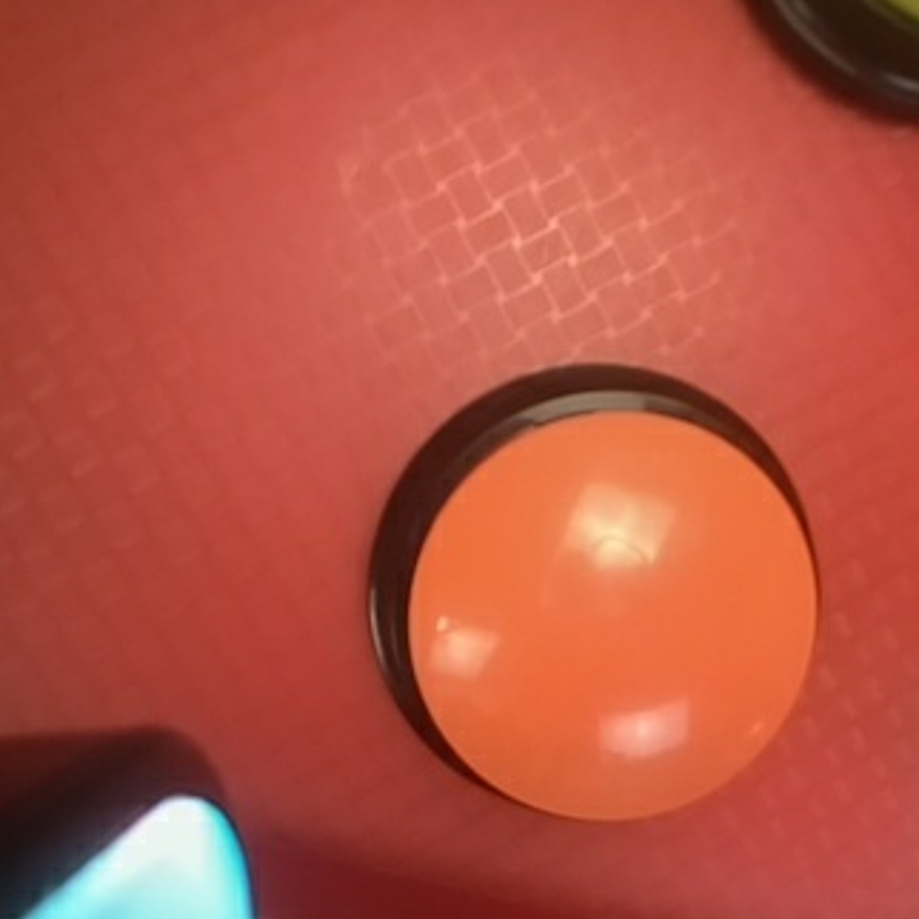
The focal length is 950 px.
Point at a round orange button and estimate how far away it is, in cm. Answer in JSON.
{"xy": [612, 606], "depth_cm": 15.3}
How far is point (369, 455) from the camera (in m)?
0.184
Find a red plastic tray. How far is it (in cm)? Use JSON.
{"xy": [164, 184], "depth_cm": 17.8}
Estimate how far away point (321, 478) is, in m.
0.182
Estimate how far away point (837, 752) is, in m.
0.199
